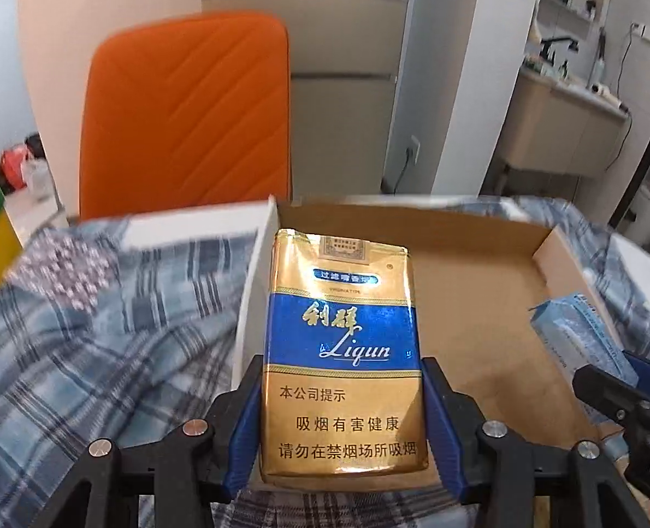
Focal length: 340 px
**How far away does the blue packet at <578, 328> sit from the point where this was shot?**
0.136 m

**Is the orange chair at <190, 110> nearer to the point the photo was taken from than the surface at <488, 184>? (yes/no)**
yes

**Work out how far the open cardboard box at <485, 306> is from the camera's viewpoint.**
0.228 m

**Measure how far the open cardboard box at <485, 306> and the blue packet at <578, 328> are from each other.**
0.093 m

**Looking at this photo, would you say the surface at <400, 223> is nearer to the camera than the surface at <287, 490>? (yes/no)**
no

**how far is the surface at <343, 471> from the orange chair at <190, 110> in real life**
0.470 m

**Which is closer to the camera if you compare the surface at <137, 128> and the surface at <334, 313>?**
the surface at <334, 313>

